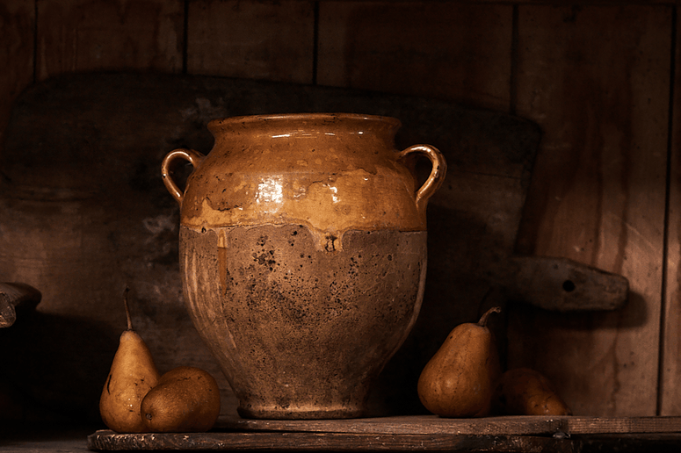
more remote of the antique confit jar at <305, 256> and the rustic wooden cutting board at <134, 223> = rustic wooden cutting board
the small pear at <127, 382> estimated length (centimeters) = 13
true width of the antique confit jar at <305, 256> (centimeters) = 27
the small pear at <127, 382> depth (from camera) (centimeters) = 148
